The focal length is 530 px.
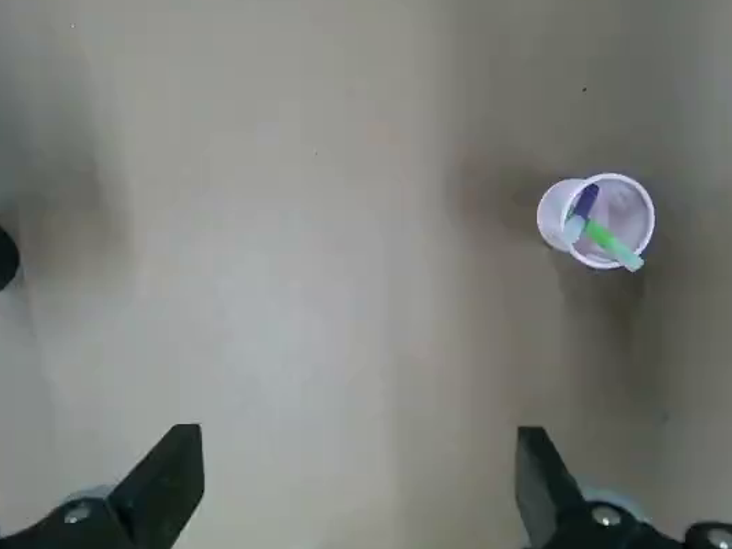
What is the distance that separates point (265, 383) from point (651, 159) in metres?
0.509

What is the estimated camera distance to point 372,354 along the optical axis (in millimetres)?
625

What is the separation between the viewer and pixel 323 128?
22.90 inches

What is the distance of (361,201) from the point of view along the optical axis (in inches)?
23.41

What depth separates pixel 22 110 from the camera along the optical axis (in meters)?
0.589

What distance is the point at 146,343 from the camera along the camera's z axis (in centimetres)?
63.2

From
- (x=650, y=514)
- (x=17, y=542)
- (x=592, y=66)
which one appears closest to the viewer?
(x=17, y=542)

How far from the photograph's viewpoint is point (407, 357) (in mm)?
624

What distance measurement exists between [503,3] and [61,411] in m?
0.686

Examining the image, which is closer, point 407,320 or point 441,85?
point 441,85

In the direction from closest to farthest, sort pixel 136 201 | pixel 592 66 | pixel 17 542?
pixel 17 542 → pixel 592 66 → pixel 136 201

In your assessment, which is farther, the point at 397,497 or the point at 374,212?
the point at 397,497

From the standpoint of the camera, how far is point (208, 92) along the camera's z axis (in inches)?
22.80

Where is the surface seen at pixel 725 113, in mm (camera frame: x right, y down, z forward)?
(398, -179, 563)

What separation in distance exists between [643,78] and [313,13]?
36.4 cm

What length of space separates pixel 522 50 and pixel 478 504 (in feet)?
1.752

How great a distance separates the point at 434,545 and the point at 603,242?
428 millimetres

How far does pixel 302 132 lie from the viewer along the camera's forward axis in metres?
0.583

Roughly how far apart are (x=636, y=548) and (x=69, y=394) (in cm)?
68.9

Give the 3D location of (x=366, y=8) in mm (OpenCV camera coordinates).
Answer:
(0, -283, 558)

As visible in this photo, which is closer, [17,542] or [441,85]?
[17,542]

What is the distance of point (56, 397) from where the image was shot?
2.121ft

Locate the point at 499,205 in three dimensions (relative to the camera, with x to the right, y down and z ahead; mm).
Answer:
(150, -78, 590)
